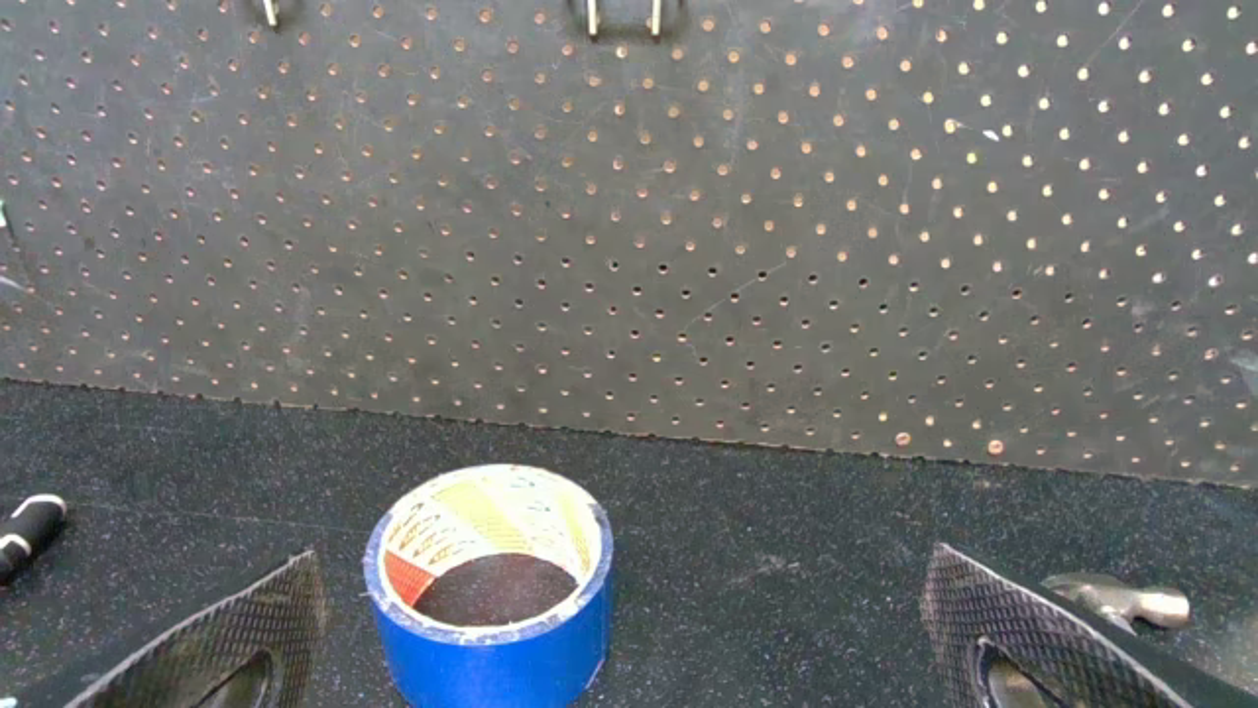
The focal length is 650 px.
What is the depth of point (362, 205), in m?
0.338
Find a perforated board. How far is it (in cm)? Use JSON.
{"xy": [846, 225], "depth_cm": 31.4}
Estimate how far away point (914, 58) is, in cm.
27.8
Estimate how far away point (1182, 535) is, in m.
0.322
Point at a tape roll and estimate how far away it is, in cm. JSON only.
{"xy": [496, 524], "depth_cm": 28.1}
